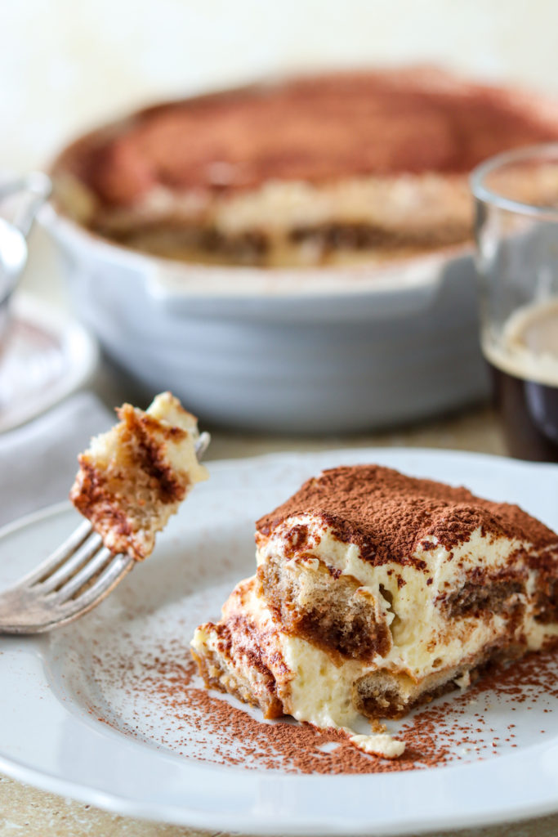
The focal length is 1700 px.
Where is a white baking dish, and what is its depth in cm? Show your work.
Location: (284, 335)
Edge pixels: (73, 305), (482, 361)
Size in pixels = √((482 - 73)² + (361 - 305)²) = 413 px
Real size ≈ 22.0 cm
Depth = focal length · real size / size in pixels = 1700 · 22.0 / 413 = 90.6 cm
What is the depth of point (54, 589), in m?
0.68
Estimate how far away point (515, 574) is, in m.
0.66
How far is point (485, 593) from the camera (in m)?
0.66
